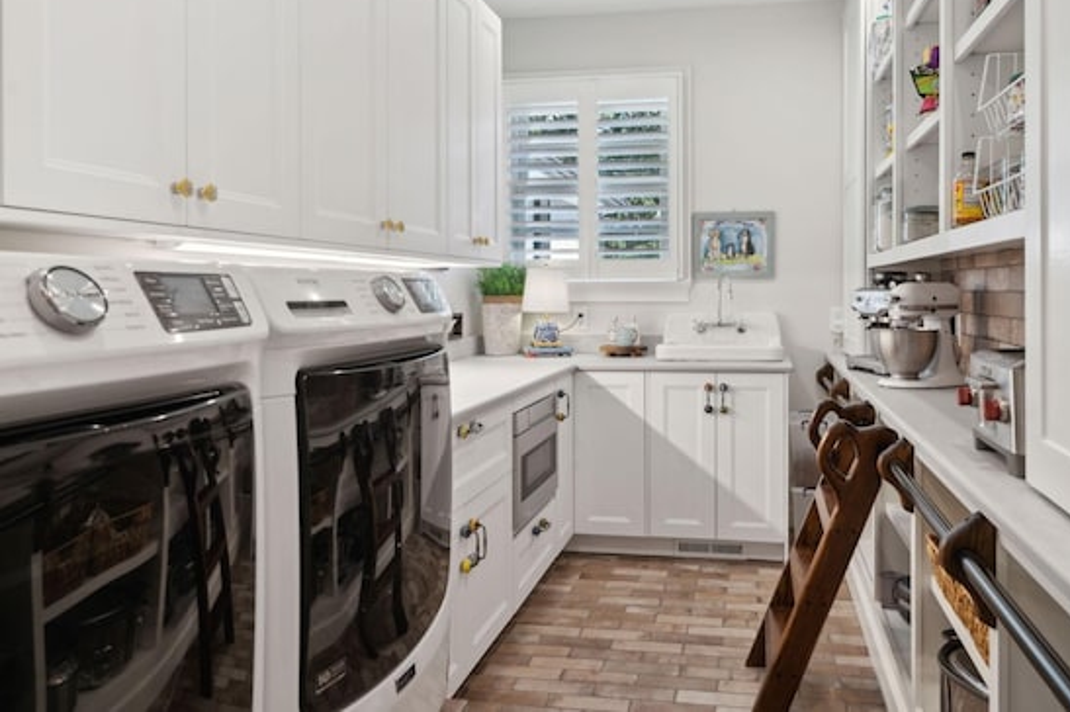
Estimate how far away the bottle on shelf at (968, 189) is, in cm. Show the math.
Edges: (960, 152), (970, 223)
Actual size ≈ 17.3 cm
Apparent size = √((970 − 960)² + (223 − 152)²) = 72 px
Focal length ≈ 780 px
Distance = focal length × actual size ÷ apparent size = 780 × 17.3 ÷ 72 = 187.4 cm
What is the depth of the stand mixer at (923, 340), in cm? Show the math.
Edges: (918, 279), (918, 387)
Actual size ≈ 33.9 cm
Apparent size = 387 − 279 = 108 px
Distance = focal length × actual size ÷ apparent size = 780 × 33.9 ÷ 108 = 244.8 cm
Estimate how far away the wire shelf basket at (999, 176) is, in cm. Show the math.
Edges: (1002, 135), (1002, 214)
Actual size ≈ 18.5 cm
Apparent size = 214 − 135 = 79 px
Distance = focal length × actual size ÷ apparent size = 780 × 18.5 ÷ 79 = 182.7 cm
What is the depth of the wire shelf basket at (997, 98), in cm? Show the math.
Edges: (1000, 52), (1000, 134)
Actual size ≈ 19.5 cm
Apparent size = 134 − 52 = 82 px
Distance = focal length × actual size ÷ apparent size = 780 × 19.5 ÷ 82 = 185.5 cm
